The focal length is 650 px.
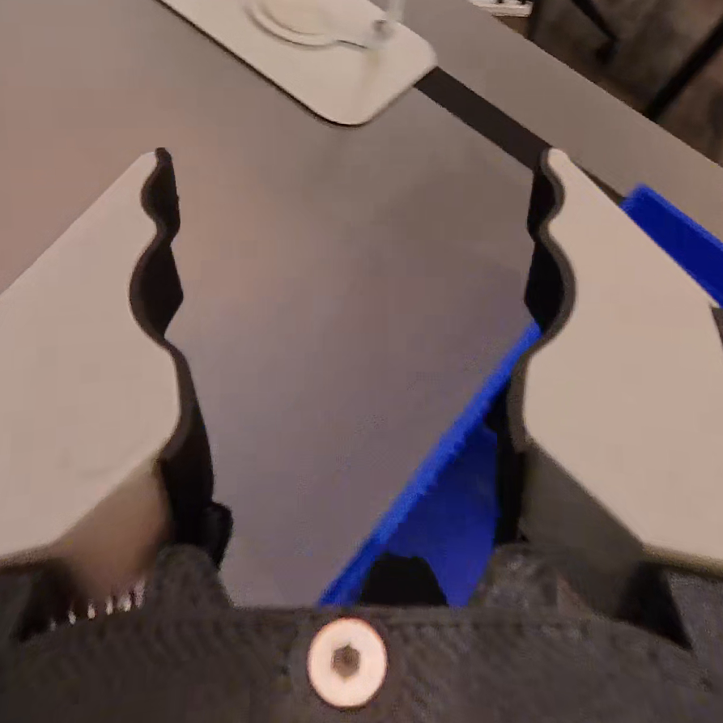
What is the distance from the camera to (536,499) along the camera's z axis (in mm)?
78

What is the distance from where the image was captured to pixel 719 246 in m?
0.377

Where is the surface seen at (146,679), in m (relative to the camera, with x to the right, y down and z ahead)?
(-0.016, 0.022, 0.055)

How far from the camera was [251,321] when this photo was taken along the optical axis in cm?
37.1

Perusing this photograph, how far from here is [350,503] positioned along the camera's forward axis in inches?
13.61

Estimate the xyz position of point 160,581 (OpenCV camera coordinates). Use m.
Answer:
(-0.018, 0.018, 0.064)

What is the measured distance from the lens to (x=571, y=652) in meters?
0.057

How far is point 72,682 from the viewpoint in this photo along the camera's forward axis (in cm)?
5.5

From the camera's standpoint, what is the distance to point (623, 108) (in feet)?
2.016

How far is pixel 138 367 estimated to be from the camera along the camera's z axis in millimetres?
81

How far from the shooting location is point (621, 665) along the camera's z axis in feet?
0.184
